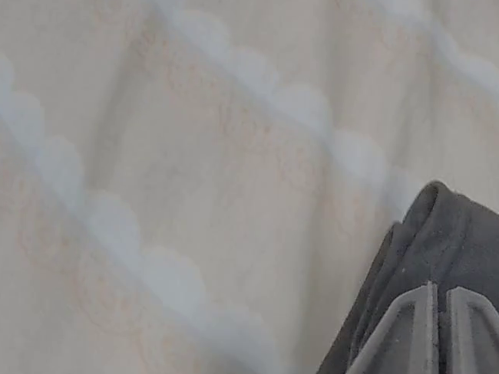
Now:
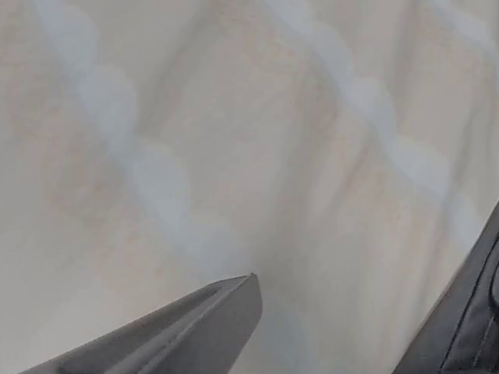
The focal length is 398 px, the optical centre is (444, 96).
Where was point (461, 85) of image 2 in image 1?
[395, 65]
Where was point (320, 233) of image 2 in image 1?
[263, 243]
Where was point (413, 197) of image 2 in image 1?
[353, 190]
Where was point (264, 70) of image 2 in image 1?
[190, 102]
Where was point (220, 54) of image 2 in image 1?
[149, 98]
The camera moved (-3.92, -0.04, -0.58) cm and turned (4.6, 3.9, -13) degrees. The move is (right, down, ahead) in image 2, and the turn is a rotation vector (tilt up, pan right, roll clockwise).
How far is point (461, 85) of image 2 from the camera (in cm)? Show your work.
Same point in image 1: (395, 65)
Lens distortion: small
Corrected for the turn = (395, 65) rotated by (-4.6, -3.9, 13) degrees = (372, 83)
Shift in x = 372 − 461 = -89 px
Pixels from centre = 372 − 444 = -72 px
Depth = (focal length × move right − pixels from centre × move ahead) / shift = (398 × (-3.92) − (-72) × (-0.58)) / (-89) = (-1560.16 − 41.76) / (-89) = -1601.92 / (-89) = 18.0 cm
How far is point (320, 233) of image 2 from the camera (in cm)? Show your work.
Same point in image 1: (263, 243)
Lens distortion: too large to triangulate
Depth by eye ≈ 11.7 cm
